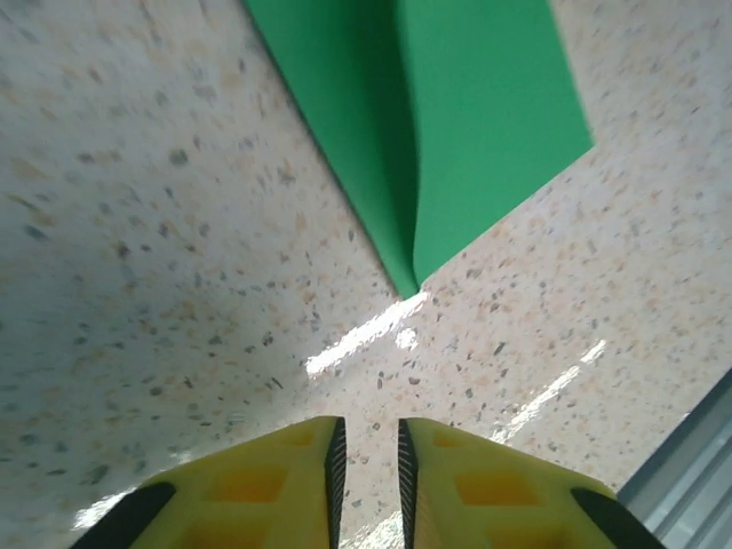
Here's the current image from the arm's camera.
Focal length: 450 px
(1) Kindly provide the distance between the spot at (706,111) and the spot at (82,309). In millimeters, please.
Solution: 238 mm.
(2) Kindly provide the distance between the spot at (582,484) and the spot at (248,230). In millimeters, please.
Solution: 82 mm.
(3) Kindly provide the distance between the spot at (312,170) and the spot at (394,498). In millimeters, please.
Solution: 99 mm.
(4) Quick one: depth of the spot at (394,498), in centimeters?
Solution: 13.4 cm.
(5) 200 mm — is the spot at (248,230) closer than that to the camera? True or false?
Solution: True.
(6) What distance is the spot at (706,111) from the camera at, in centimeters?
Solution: 18.8 cm.
